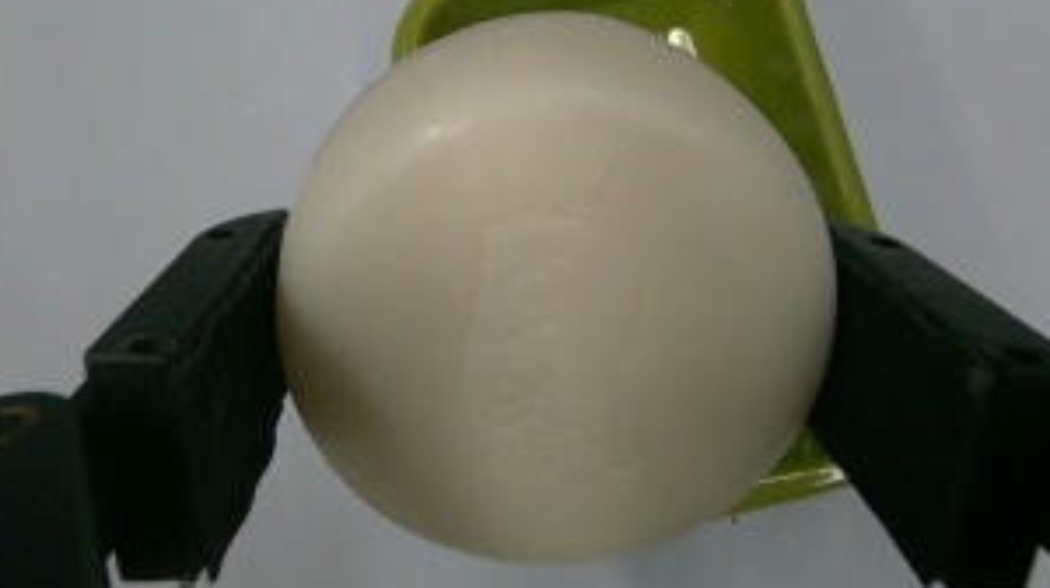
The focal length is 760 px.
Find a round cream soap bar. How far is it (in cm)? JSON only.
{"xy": [554, 306], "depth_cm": 7.5}
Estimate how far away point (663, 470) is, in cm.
8.0
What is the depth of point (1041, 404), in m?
0.064
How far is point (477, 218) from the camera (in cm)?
7.4
